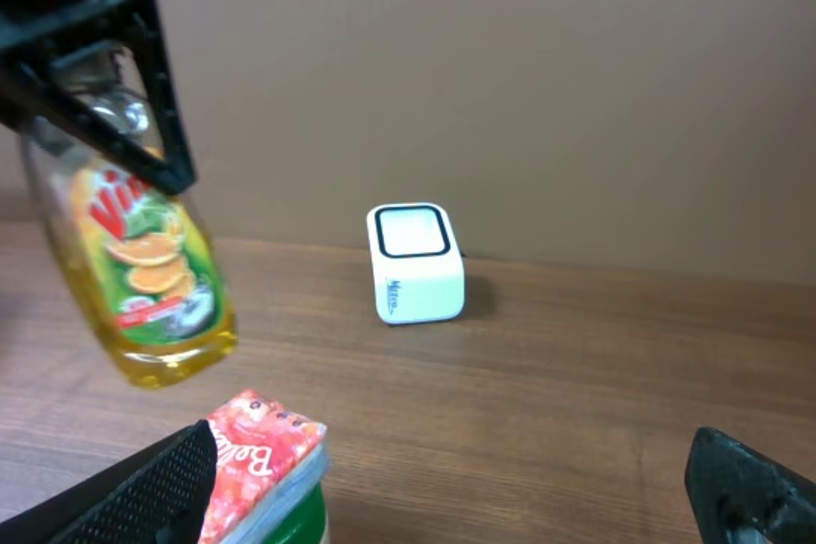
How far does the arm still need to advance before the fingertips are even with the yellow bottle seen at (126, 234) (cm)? ~11.7 cm
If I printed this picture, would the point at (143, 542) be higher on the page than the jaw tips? no
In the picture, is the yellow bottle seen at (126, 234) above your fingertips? yes
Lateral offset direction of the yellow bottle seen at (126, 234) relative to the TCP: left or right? left
